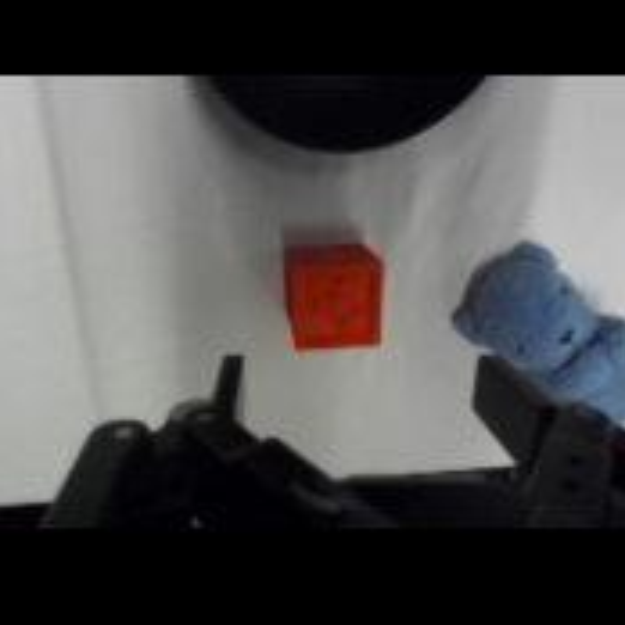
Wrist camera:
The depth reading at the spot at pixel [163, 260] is 29.9 centimetres.
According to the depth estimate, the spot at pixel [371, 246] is 30.9 centimetres from the camera.
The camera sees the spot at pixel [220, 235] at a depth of 29.6 centimetres.
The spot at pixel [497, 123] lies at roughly 28.8 centimetres from the camera.
